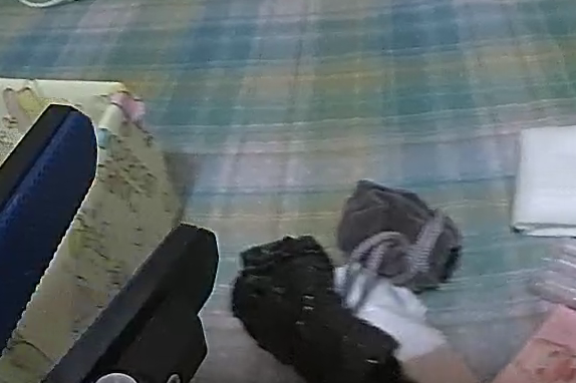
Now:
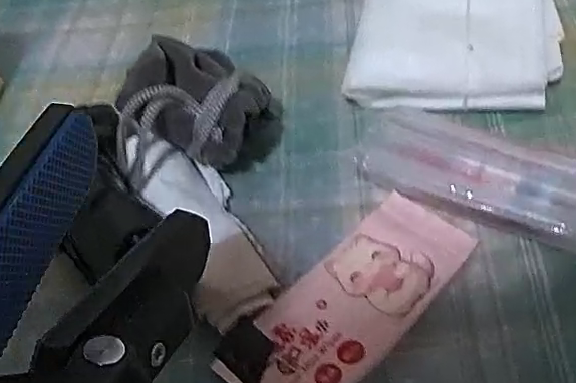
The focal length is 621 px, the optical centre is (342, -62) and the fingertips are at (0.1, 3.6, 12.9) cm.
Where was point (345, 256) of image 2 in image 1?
[529, 356]
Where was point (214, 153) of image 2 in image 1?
[418, 280]
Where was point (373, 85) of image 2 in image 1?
[537, 219]
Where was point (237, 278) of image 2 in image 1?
[447, 380]
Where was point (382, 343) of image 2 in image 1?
out of view
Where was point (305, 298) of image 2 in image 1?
out of view
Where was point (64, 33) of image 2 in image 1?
[233, 157]
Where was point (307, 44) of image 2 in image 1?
[470, 178]
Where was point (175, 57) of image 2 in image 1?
[392, 206]
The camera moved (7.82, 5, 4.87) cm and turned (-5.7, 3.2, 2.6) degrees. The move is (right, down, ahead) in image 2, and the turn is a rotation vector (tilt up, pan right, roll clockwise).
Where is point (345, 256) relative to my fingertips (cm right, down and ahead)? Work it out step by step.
Match in image 1: (529, 356)
Lens distortion: too large to triangulate
Estimated depth ~ 19.3 cm
Right of the camera ~ 0.1 cm
Down from the camera ~ 10.9 cm
From the fingertips = (right, down, depth) - fingertips = (0.1, 10.9, 19.3) - (0.1, 3.6, 12.9) = (0.0, 7.3, 6.4) cm
Is that point where the fingertips would close? no
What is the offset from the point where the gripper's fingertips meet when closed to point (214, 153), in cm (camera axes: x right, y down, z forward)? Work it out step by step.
Match in image 1: (418, 280)
Lens distortion: too large to triangulate
Estimated depth ~ 23.0 cm
Right of the camera ~ -5.0 cm
Down from the camera ~ 8.5 cm
From the fingertips = (right, down, depth) - fingertips = (-5.0, 8.5, 23.0) - (0.1, 3.6, 12.9) = (-5.1, 4.9, 10.1) cm
Is that point where the fingertips would close? no
